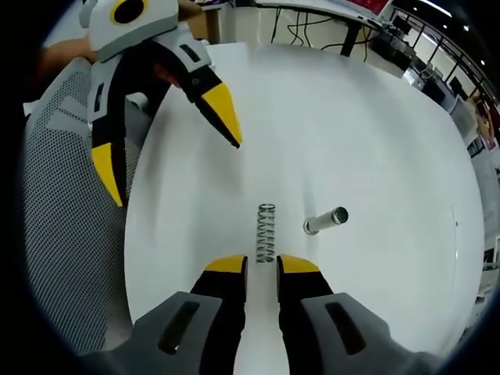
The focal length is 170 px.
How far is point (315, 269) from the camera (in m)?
0.081
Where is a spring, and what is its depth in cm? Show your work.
Position in the image: (266, 232)
Edges: (264, 263), (266, 204)
Apparent size = sqrt((266 - 264)**2 + (263 - 204)**2) = 59 px
True size ~ 5.4 cm
Depth = focal length * true size / apparent size = 170 * 5.4 / 59 = 15.6 cm
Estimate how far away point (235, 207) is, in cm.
15.1
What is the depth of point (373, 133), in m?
0.195
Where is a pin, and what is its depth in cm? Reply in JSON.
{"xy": [327, 220], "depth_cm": 9.9}
